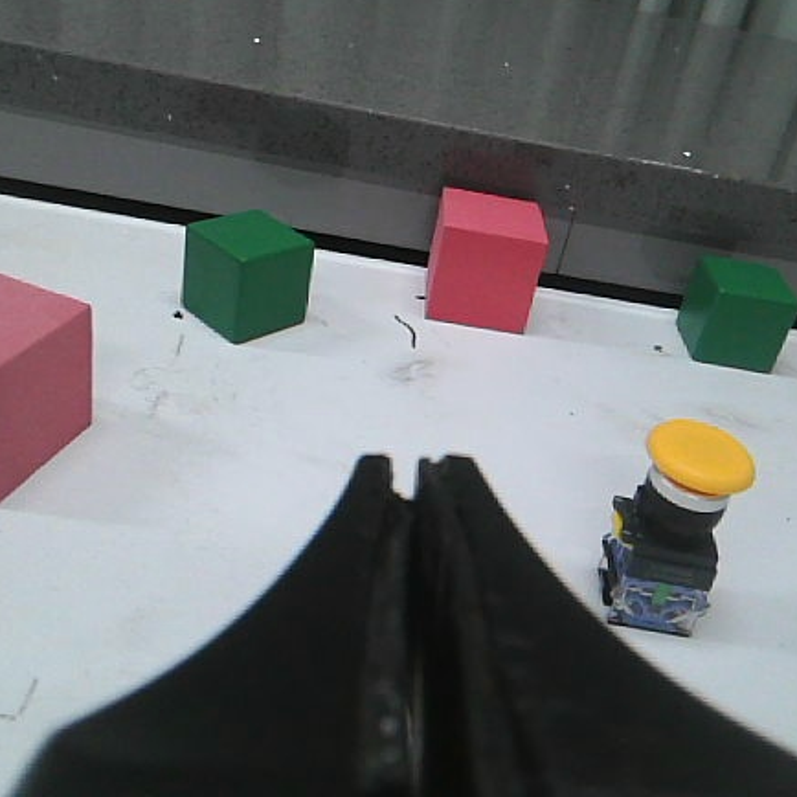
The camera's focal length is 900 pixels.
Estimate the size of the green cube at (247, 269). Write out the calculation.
Physical size: about 7.0 cm
Edges: (243, 341), (251, 212)
Size in the image = sqrt((251 - 243)^2 + (341 - 212)^2) = 129 px
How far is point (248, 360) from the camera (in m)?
0.450
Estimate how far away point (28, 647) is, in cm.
28.4
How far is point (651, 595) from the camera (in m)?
0.328
